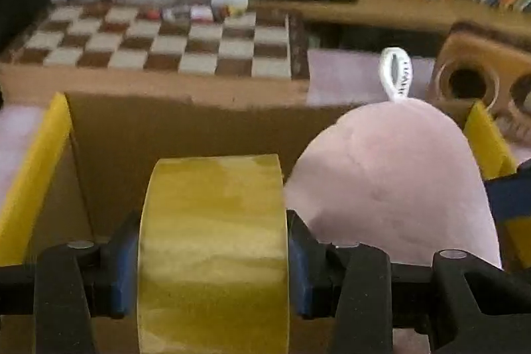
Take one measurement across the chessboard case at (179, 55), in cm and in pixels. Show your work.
Physical size ≈ 28.7 cm
Opposite edges: (1, 55), (307, 56)
Size in pixels = √((307 − 1)² + (56 − 55)²) = 306 px
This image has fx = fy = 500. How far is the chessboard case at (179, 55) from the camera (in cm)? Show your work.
Distance = focal length × physical size ÷ size in pixels = 500 × 28.7 ÷ 306 = 46.9 cm
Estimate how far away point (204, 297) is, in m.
0.114
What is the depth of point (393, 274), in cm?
9.3
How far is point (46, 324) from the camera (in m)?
0.069
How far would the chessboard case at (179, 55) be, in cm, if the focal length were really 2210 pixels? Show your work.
Distance = focal length × physical size ÷ size in pixels = 2210 × 28.7 ÷ 306 = 207.3 cm
